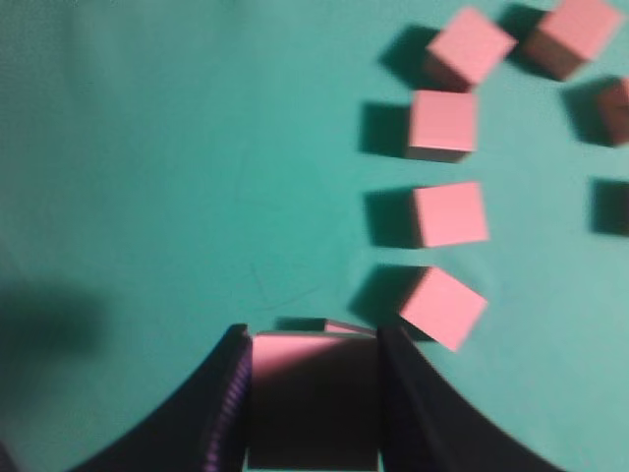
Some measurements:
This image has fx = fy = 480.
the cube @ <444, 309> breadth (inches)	1.3
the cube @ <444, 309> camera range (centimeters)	23.8
